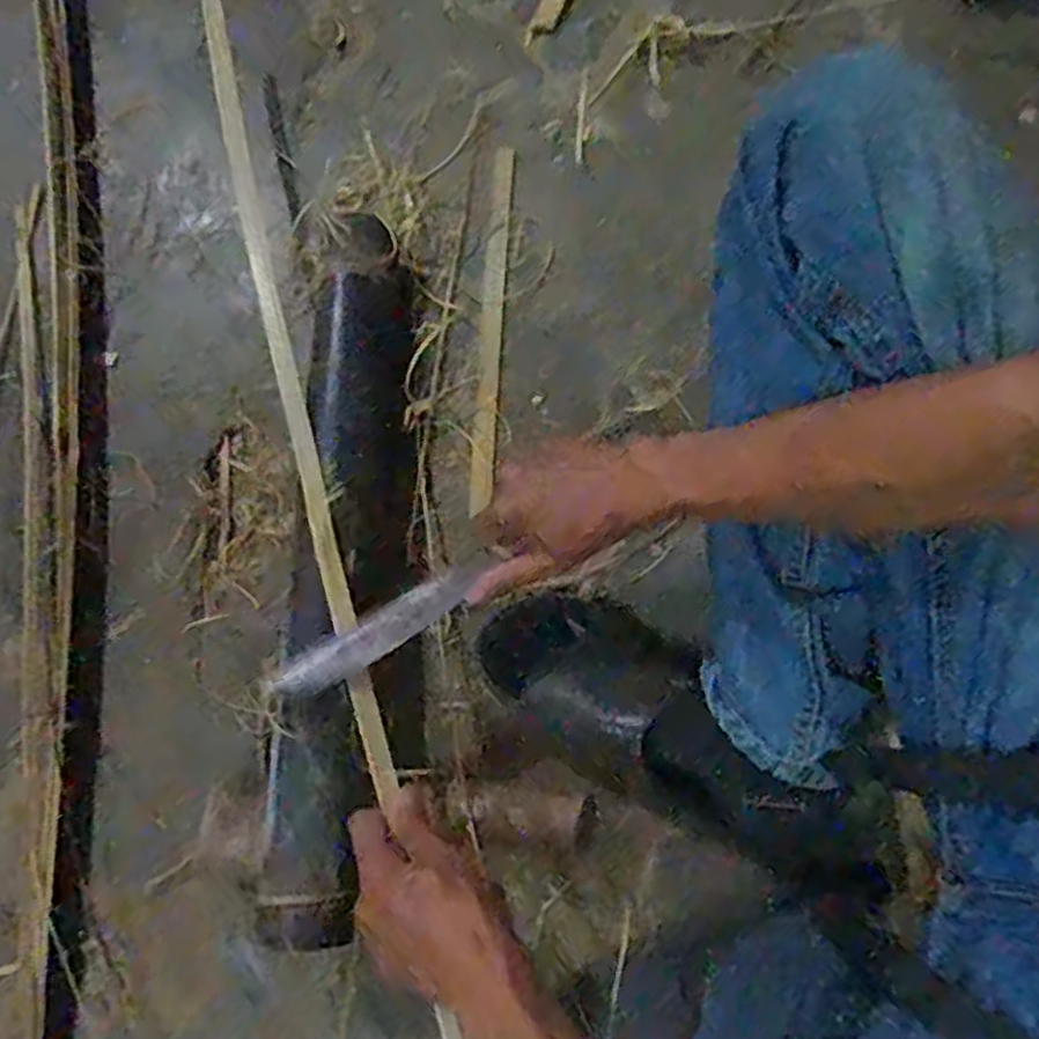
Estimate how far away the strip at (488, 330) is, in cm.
72.0
